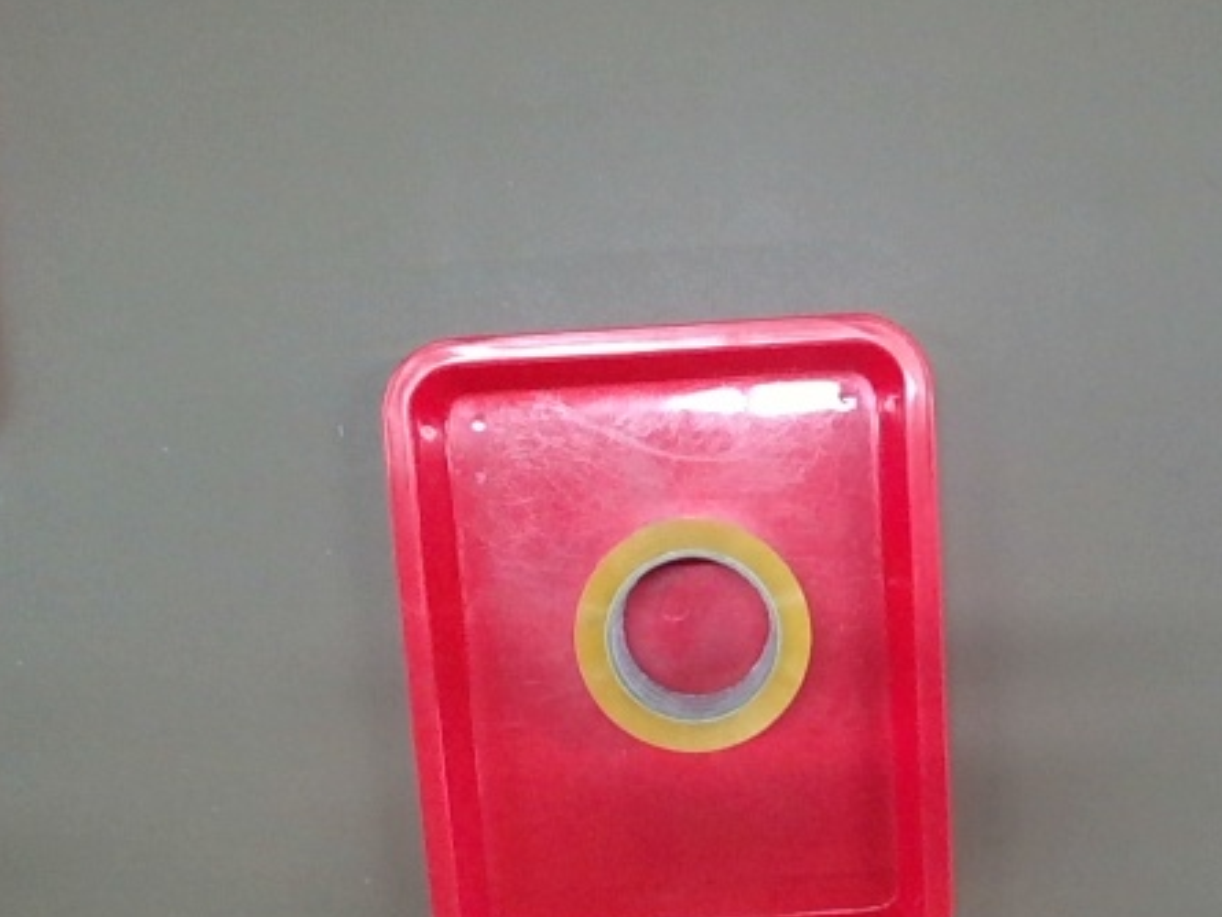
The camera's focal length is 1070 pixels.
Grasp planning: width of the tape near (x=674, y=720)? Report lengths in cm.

11.2

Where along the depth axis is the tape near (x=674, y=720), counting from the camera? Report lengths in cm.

51.0

